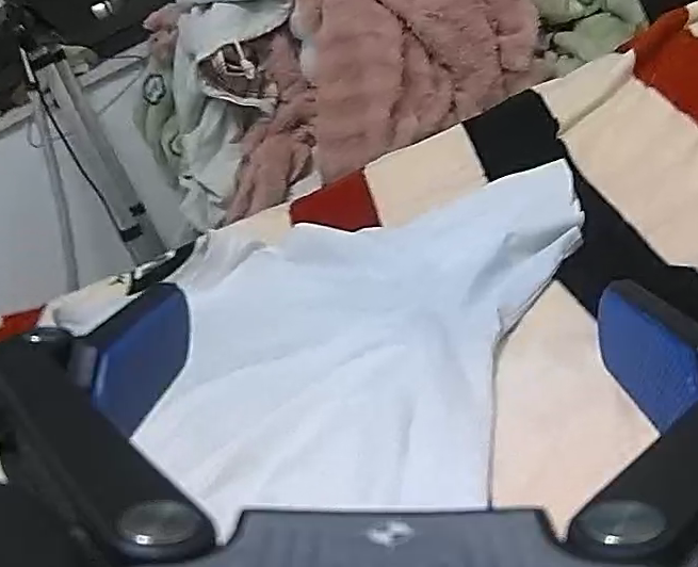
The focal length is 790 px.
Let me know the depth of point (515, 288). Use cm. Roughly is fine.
57 centimeters
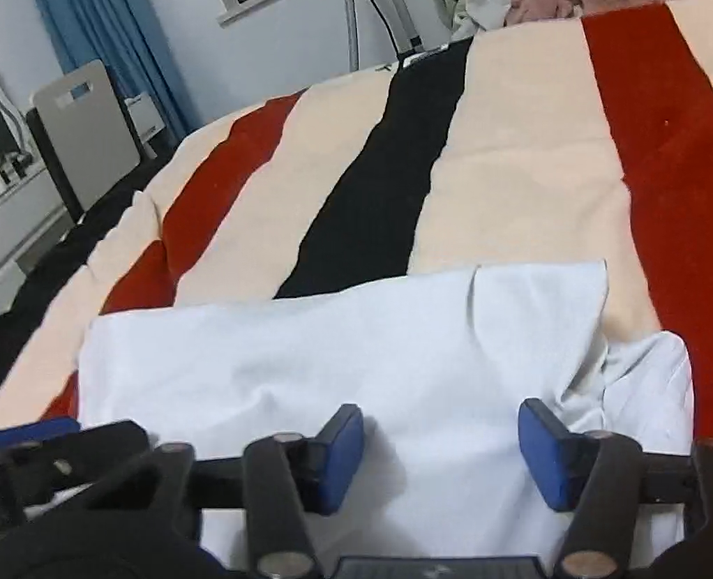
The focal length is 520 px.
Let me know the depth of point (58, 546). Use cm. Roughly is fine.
6 centimeters
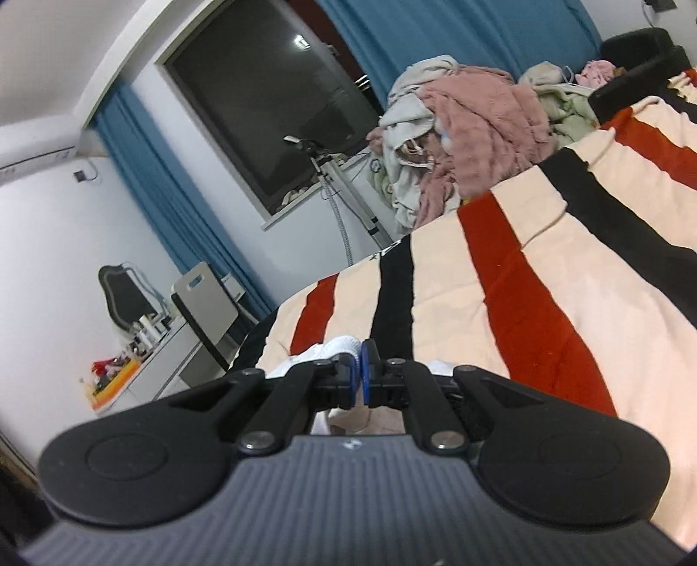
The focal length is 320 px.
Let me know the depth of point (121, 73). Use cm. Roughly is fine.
153 centimeters
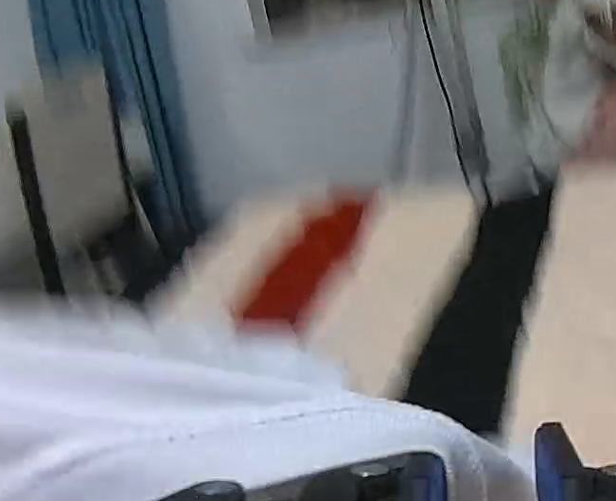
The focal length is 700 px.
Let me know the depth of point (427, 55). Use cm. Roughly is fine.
160 centimeters
